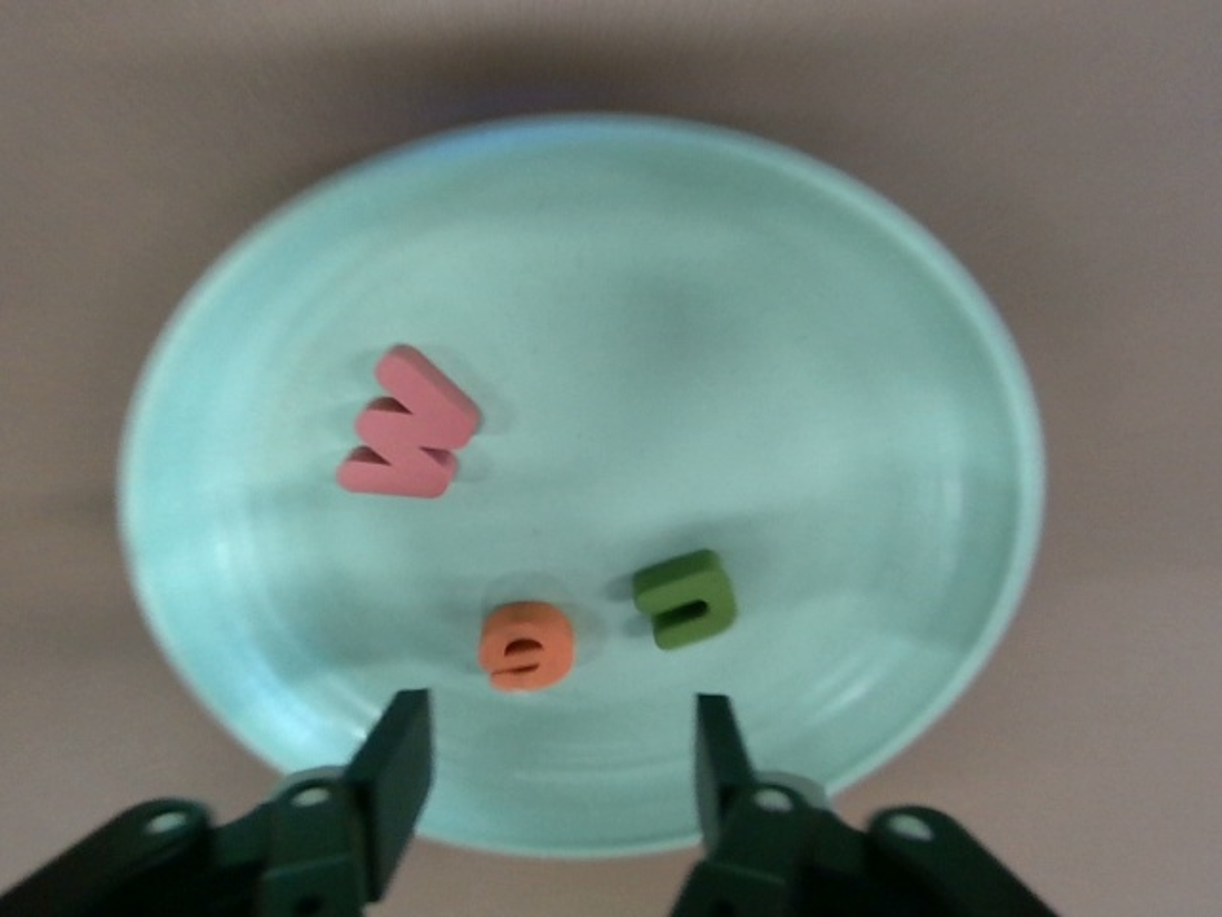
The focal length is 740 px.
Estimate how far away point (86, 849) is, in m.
0.102
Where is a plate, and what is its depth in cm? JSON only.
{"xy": [715, 352], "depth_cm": 16.2}
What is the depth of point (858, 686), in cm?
20.2
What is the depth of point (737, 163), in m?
0.125
